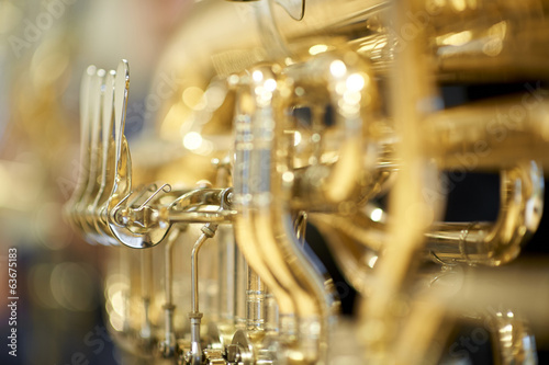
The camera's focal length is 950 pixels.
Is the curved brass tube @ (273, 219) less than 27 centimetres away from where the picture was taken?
no
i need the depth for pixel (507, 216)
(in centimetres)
57.6 centimetres
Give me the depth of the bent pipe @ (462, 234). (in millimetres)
588 millimetres
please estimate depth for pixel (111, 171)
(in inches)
23.2 inches
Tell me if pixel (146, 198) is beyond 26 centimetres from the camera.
yes
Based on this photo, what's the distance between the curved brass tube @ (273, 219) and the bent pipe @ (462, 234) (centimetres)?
14.5 centimetres
